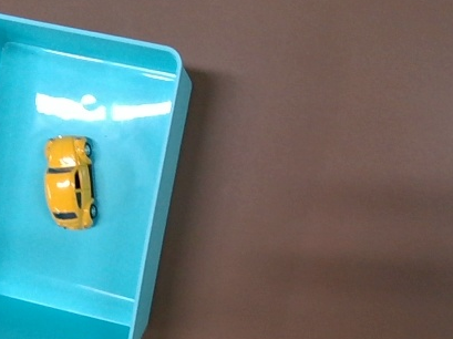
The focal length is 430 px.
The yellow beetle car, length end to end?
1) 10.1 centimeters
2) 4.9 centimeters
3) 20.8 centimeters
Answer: 1
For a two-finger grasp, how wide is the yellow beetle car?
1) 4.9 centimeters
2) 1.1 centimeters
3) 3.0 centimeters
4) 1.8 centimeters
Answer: 1
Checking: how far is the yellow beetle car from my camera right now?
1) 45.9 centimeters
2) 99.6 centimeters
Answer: 1
